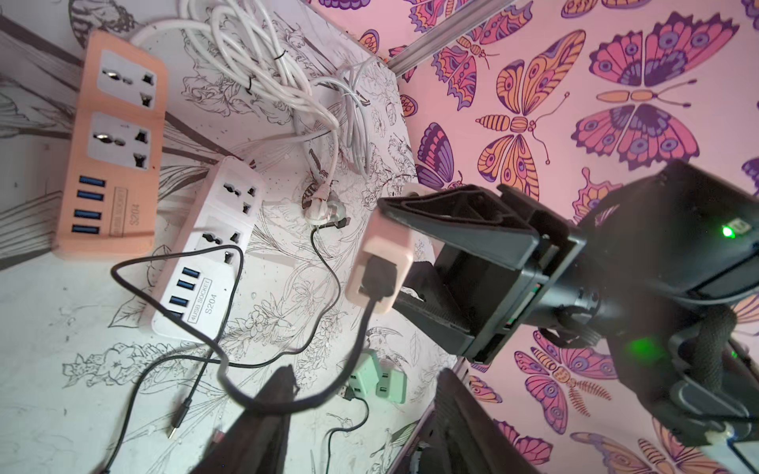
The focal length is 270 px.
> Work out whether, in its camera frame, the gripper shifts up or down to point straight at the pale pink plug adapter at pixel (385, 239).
In the camera picture, the vertical way to aim at the pale pink plug adapter at pixel (385, 239) is up.
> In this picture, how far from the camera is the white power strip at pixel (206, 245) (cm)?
The white power strip at pixel (206, 245) lies at roughly 22.8 centimeters from the camera.
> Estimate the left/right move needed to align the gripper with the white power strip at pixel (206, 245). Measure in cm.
For the fingers to line up with the white power strip at pixel (206, 245), the hand should shift 13.7 centimeters to the left.
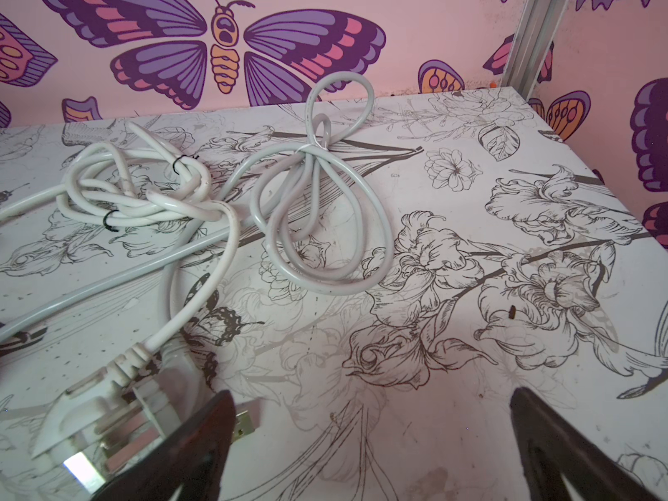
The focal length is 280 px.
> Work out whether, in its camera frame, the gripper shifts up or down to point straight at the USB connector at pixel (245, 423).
In the camera picture, the vertical way to aim at the USB connector at pixel (245, 423) is down.
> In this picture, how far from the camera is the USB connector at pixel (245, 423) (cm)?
The USB connector at pixel (245, 423) lies at roughly 15.1 centimeters from the camera.
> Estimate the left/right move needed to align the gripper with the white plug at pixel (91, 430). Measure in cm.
For the fingers to line up with the white plug at pixel (91, 430), the hand should shift 13.0 centimeters to the left.
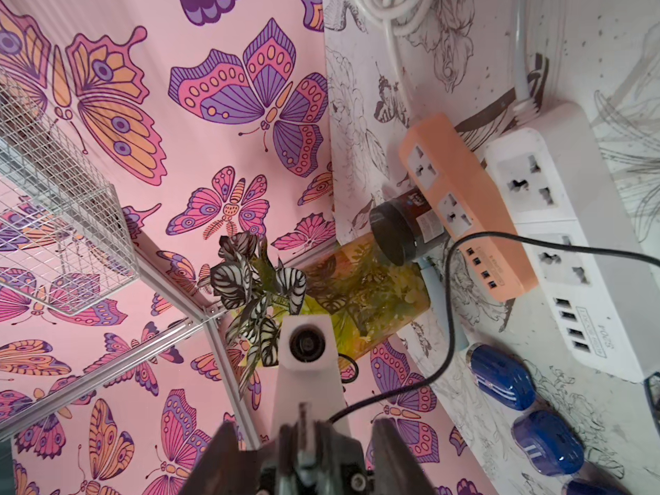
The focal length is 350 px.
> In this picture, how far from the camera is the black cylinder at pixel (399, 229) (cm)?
The black cylinder at pixel (399, 229) lies at roughly 37.1 centimeters from the camera.
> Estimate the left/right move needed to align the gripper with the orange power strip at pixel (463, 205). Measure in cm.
For the fingers to line up with the orange power strip at pixel (463, 205), the hand should shift 13.0 centimeters to the right.
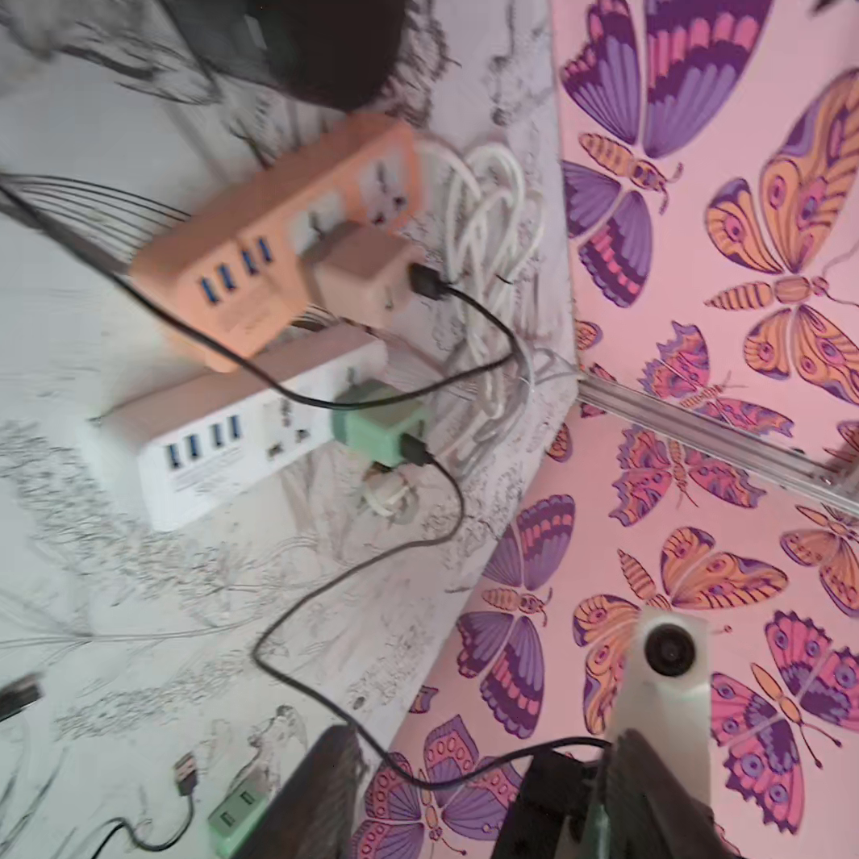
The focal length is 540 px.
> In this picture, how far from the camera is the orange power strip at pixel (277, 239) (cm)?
The orange power strip at pixel (277, 239) lies at roughly 24.5 centimeters from the camera.
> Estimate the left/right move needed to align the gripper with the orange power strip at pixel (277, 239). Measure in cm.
For the fingers to line up with the orange power strip at pixel (277, 239), the hand should shift 9.5 centimeters to the left.
